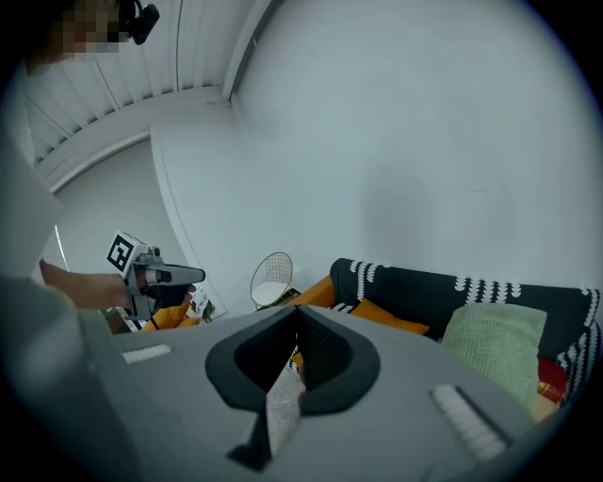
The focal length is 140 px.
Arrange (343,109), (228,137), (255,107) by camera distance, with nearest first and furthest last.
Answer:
(343,109) → (255,107) → (228,137)

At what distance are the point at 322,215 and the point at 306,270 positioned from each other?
0.744 m

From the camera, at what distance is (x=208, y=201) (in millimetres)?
1527

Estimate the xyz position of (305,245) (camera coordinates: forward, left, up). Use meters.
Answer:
(1.464, -0.067, -0.077)

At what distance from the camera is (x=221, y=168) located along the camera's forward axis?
1.560 m

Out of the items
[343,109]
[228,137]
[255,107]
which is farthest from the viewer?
[228,137]

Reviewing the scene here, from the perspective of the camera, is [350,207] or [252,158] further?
[252,158]

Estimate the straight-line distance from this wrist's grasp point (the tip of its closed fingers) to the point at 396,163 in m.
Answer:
0.850

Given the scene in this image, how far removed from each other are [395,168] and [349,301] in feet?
3.447

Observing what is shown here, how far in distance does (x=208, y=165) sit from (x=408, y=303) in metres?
2.340

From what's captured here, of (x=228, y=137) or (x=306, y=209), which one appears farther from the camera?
(x=228, y=137)

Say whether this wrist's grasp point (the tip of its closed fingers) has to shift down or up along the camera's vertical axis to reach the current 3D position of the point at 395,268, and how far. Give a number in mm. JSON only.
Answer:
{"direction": "down", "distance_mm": 156}

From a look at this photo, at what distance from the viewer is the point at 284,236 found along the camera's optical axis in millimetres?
1694

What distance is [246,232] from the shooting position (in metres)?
1.801

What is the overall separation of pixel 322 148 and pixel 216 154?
1.399 meters

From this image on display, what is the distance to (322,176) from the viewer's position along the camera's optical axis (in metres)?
1.019

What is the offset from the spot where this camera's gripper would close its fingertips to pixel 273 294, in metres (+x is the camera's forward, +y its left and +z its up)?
(1.390, 0.273, -0.569)

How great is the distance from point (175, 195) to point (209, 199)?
16.23 inches

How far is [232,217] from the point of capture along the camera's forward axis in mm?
1693

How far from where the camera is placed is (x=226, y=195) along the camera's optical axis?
162.8 centimetres

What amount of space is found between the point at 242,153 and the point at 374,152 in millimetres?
1660

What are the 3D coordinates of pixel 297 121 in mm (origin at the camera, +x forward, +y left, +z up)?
(963, 15, 932)

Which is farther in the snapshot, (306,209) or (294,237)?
(294,237)

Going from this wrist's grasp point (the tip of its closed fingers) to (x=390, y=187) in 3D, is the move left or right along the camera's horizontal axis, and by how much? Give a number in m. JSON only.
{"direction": "right", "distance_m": 0.518}

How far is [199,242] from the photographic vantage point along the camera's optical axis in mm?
1506

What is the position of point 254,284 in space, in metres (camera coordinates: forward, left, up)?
(1.843, 0.602, -0.641)

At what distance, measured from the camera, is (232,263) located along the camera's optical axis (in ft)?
5.664
